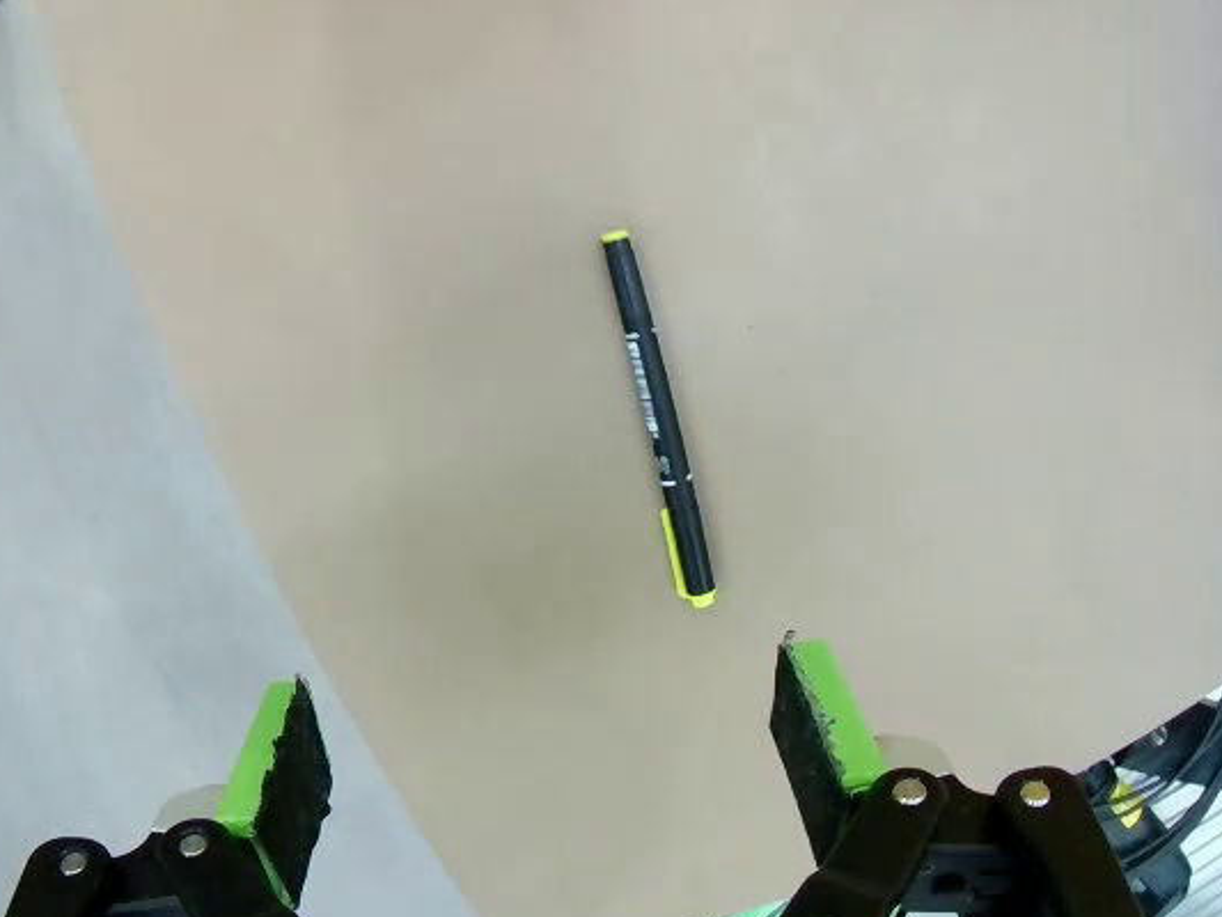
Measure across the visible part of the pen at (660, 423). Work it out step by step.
True size ≈ 13.3 cm
Edge pixels: (619, 230), (700, 607)
Size in the image = √((700 − 619)² + (607 − 230)²) = 386 px
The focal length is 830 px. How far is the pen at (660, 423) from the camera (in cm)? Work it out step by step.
Depth = focal length × true size ÷ size in the image = 830 × 13.3 ÷ 386 = 28.6 cm
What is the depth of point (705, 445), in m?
0.280
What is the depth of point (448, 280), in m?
0.285
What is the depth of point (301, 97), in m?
0.282
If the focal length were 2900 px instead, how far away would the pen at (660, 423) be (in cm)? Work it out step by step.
Depth = focal length × true size ÷ size in the image = 2900 × 13.3 ÷ 386 = 99.9 cm
